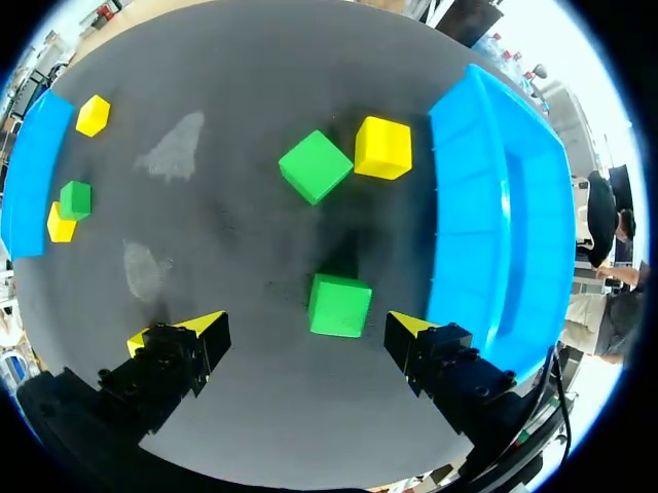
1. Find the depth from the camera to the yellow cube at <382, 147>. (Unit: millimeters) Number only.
112
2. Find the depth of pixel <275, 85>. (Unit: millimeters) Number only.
135
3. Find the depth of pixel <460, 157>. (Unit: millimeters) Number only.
111
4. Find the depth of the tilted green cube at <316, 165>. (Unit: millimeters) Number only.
109
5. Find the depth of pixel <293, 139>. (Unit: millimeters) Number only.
136
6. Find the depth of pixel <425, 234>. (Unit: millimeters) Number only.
143
